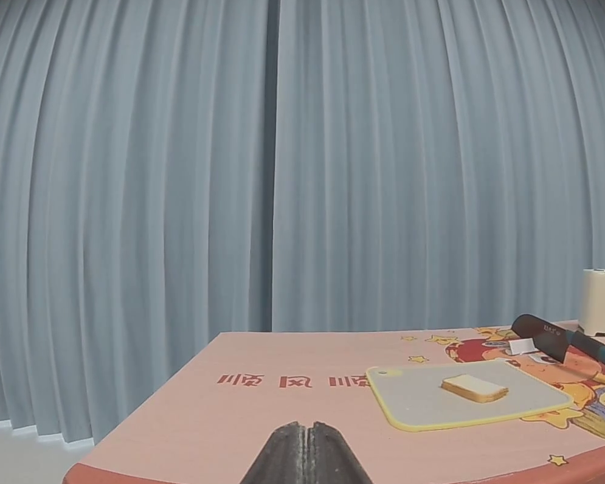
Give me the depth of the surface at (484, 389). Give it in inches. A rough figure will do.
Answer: 14
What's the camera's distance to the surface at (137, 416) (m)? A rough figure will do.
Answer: 0.31
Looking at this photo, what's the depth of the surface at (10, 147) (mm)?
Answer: 1308
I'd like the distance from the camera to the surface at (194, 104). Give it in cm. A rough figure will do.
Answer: 133
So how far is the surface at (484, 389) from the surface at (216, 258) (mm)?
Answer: 1088
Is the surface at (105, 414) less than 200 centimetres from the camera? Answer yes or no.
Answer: yes
